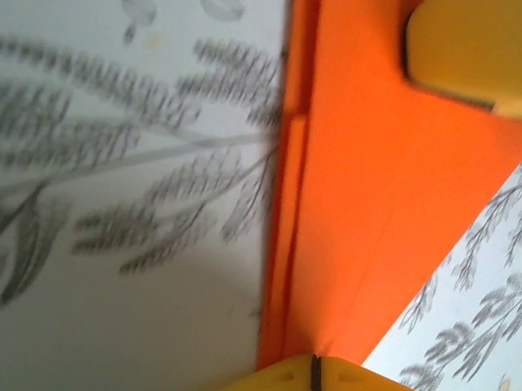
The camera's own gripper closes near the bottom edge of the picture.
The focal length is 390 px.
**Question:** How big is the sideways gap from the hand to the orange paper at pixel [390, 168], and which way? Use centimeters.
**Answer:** 1.8 centimetres right

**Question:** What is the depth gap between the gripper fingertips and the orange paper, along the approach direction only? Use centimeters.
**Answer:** roughly 2.2 centimetres

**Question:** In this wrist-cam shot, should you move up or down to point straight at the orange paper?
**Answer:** up

